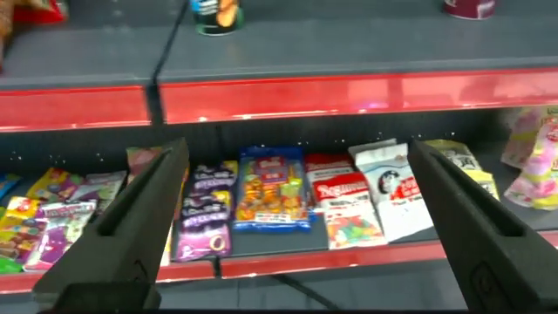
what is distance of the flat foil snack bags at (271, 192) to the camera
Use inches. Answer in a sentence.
The estimated depth of the flat foil snack bags at (271, 192) from the camera is 25.5in.
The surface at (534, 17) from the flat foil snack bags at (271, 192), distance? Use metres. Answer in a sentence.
The segment joining the surface at (534, 17) and the flat foil snack bags at (271, 192) has a length of 0.517m.
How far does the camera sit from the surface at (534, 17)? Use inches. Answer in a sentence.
The depth of the surface at (534, 17) is 15.2in.
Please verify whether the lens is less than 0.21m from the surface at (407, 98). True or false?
False
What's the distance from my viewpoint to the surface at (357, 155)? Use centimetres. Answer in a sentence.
The estimated depth of the surface at (357, 155) from the camera is 68.0cm.
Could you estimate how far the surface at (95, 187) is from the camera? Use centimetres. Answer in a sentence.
From the viewpoint of this photo, the surface at (95, 187) is 68.6cm away.
